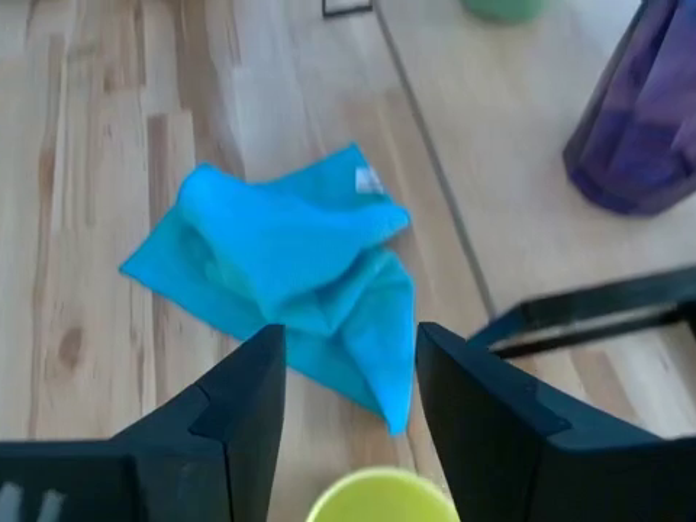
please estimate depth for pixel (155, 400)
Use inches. 13.4 inches
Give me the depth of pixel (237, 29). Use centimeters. 50.5 centimeters
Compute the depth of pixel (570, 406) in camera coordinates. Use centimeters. 6.9 centimeters
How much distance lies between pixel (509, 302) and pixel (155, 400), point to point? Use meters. 0.261 meters
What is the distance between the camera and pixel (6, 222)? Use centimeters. 39.4 centimeters
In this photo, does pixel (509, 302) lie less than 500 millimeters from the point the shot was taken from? Yes
